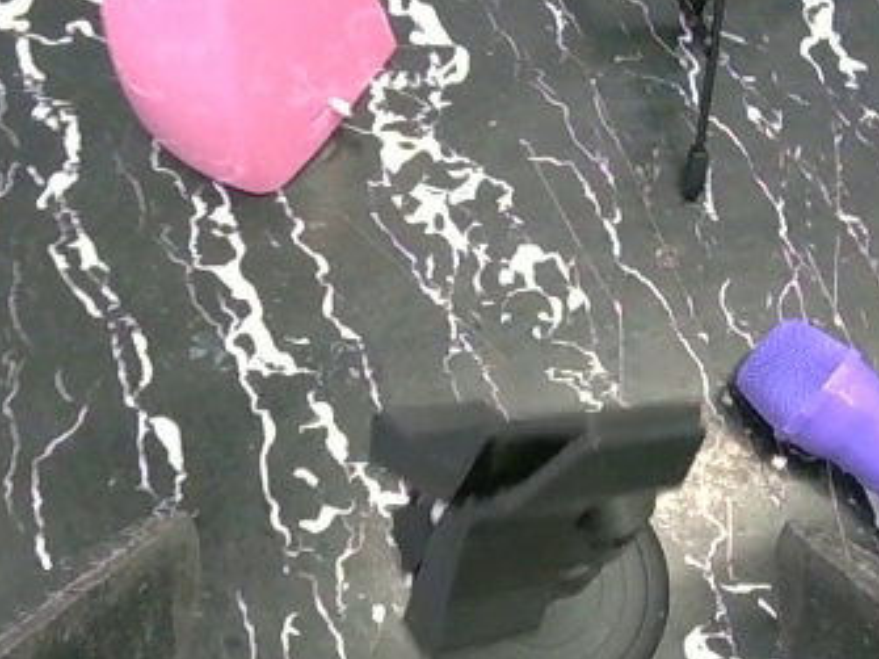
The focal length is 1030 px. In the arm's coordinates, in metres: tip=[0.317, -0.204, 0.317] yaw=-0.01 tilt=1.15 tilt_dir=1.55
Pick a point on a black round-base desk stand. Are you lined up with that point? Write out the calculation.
Black round-base desk stand: at (531, 555)
Going straight down, the gripper lands at: (479, 580)
Offset right in the image ≈ 0.010 m
Offset up in the image ≈ 0.005 m
Image right, in the arm's axes = (cos(yaw), sin(yaw)) = (cos(-0.01), sin(-0.01)) = (1.000, -0.010)
Image up, in the arm's axes = (-sin(yaw), cos(yaw)) = (0.010, 1.000)
Move = offset right * image right + offset up * image up = 0.010 * (1.000, -0.010) + 0.005 * (0.010, 1.000) = (0.010, 0.005) m
Goal = tip + move = (0.317, -0.204) + (0.010, 0.005) = (0.327, -0.199) m
Length of the move = sqrt(0.010^2 + 0.005^2) = 0.011 m
Lined up (within 0.02 m)? 0.011 < 0.02, so yes
